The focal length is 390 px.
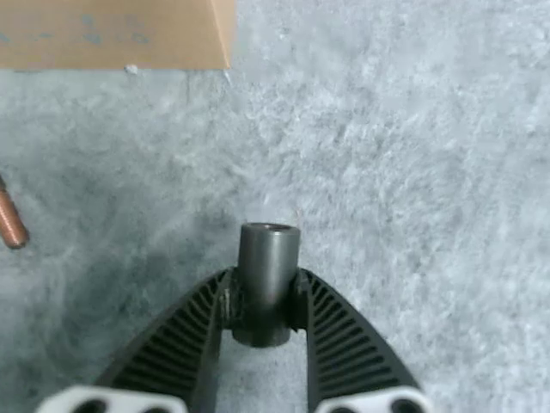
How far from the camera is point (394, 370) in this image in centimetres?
8.4

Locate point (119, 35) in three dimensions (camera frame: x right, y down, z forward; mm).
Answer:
(-77, -80, 181)

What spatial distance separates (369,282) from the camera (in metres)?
0.161

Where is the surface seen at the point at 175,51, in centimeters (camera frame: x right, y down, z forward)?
(-5.3, -7.6, 19.0)

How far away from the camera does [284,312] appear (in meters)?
0.124

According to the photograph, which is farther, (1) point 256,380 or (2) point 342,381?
(1) point 256,380

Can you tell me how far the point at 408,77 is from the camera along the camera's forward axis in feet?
0.630

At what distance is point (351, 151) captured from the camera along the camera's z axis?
181 mm

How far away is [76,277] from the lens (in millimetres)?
169

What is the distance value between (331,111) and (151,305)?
12.0cm

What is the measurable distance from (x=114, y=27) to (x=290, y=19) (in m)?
0.089

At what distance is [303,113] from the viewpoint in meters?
0.189

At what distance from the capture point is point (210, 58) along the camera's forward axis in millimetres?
193

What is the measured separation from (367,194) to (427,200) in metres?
0.026

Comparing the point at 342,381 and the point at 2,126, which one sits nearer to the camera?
the point at 342,381

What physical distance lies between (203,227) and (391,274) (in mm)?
83

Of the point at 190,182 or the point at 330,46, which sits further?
the point at 330,46

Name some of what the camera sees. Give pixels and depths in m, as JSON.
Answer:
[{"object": "sleeve", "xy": [267, 253], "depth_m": 0.121}]
